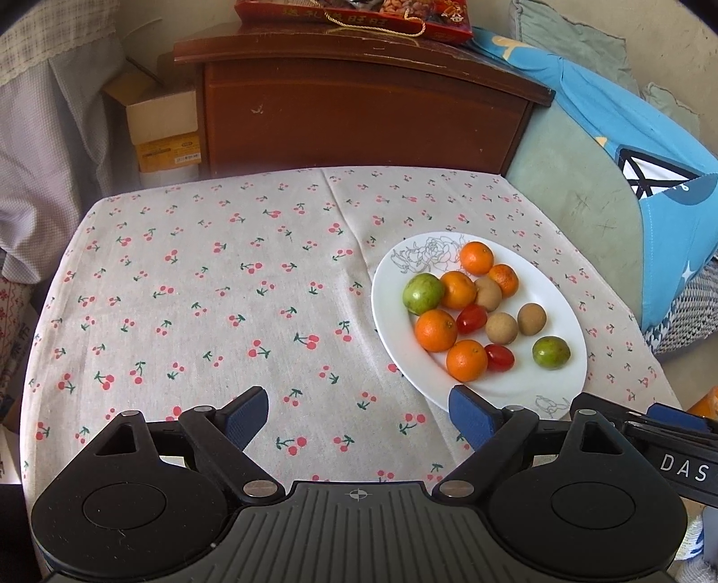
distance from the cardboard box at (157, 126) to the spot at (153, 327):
37.1 centimeters
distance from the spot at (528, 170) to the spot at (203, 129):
46.0 centimeters
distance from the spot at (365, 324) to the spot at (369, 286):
3.8 centimeters
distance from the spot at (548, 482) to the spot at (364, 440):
15.4 centimeters
